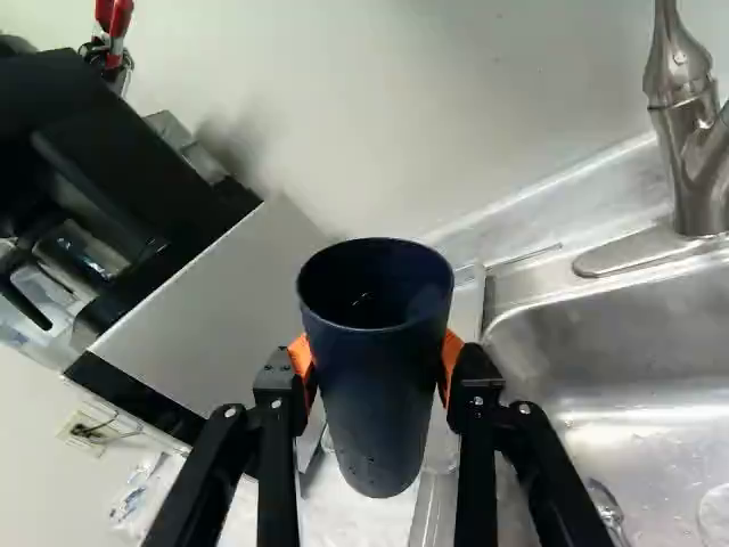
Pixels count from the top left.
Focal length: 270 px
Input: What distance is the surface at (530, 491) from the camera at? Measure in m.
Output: 0.102 m
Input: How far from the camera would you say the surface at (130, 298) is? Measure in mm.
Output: 306 mm
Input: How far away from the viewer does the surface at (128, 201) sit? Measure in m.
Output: 0.339 m
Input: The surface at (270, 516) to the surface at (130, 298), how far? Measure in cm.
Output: 33.5 cm
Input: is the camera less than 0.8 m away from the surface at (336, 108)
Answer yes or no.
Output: yes
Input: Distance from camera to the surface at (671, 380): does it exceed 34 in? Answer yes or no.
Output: no
